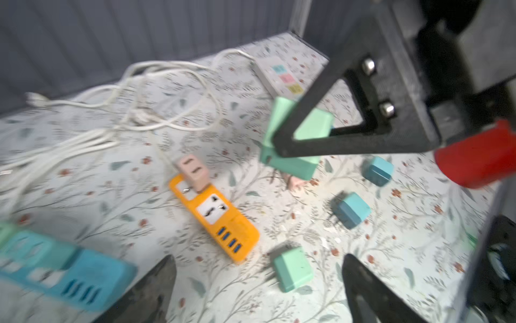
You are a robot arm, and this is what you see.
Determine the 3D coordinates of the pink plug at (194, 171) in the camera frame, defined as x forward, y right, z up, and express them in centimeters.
(24.9, -8.8, -1.2)
